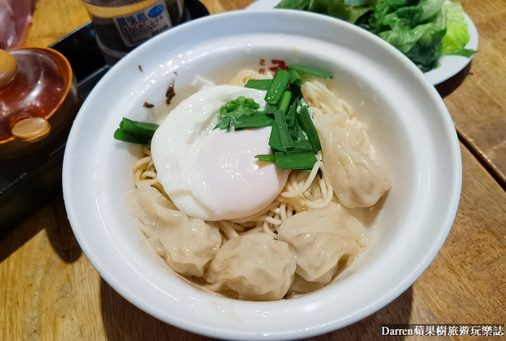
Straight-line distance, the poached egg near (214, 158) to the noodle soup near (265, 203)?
About 4 centimetres.
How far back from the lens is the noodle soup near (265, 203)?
About 20 centimetres.
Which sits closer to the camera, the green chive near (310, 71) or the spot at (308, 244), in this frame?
The spot at (308, 244).
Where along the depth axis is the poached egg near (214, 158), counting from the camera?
About 20 centimetres.
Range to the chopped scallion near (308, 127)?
About 21 centimetres.
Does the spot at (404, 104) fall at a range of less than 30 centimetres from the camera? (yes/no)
Yes.
